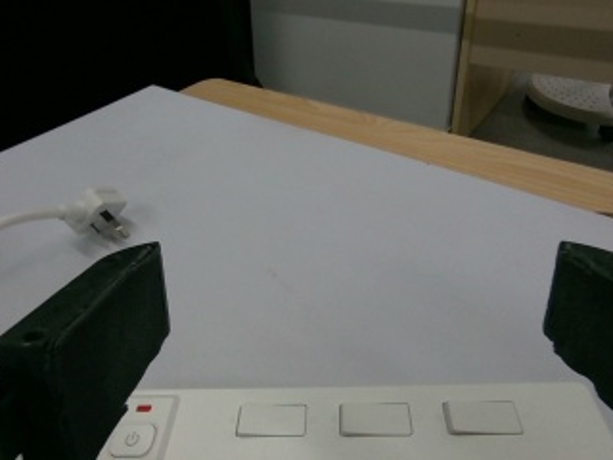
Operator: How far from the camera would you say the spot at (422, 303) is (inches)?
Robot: Somewhere near 9.7 inches.
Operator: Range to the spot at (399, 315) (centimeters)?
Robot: Depth: 24.2 centimeters.
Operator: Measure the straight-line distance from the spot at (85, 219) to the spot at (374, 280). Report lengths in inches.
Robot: Around 8.1 inches.
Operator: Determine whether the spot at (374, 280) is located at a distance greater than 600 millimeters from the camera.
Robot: No
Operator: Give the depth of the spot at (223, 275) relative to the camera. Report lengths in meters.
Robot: Roughly 0.282 meters from the viewpoint.
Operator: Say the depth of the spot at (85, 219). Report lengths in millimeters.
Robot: It's roughly 299 millimeters from the lens.
